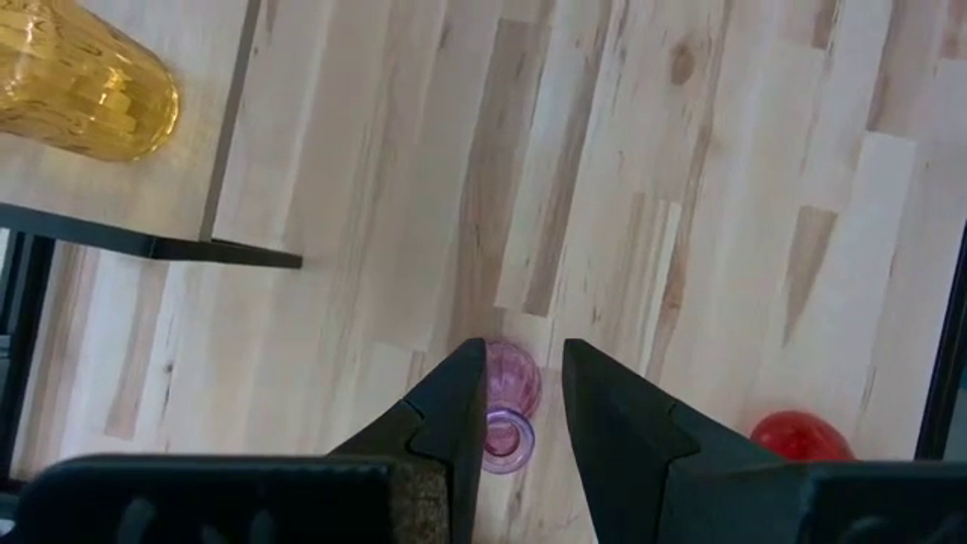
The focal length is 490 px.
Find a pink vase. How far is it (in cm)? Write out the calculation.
Position in the image: (511, 369)
Endpoints: (510, 472), (514, 345)
Apparent size = √((514 - 510)² + (472 - 345)²) = 127 px
Physical size ≈ 10.3 cm
Distance = focal length × physical size / apparent size = 490 × 10.3 / 127 = 39.7 cm
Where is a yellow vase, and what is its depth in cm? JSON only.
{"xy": [88, 91], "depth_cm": 19.7}
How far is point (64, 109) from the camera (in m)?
0.193
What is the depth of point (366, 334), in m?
0.398
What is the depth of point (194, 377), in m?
0.399
